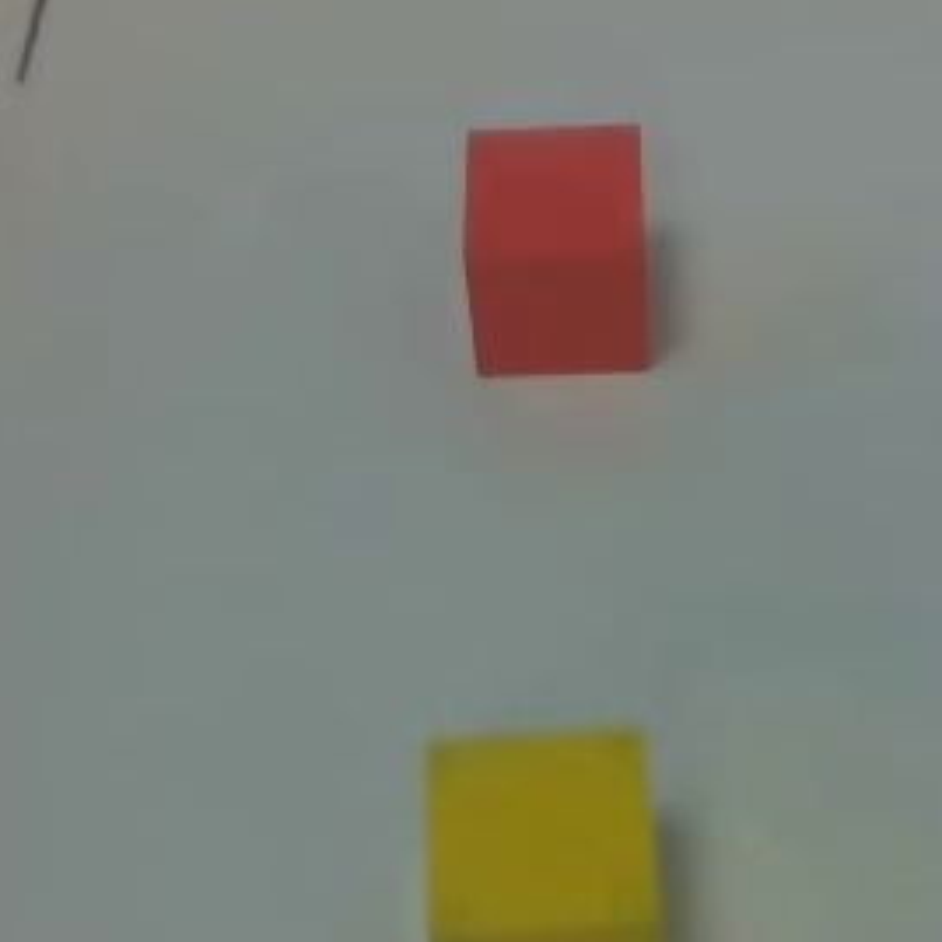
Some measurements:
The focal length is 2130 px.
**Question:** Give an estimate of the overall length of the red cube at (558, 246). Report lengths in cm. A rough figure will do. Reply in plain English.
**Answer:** Roughly 6 centimetres at its longest.

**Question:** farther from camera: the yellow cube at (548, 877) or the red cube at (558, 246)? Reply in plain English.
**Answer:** The red cube.

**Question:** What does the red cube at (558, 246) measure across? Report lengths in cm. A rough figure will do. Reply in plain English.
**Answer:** Close to 4 centimetres.

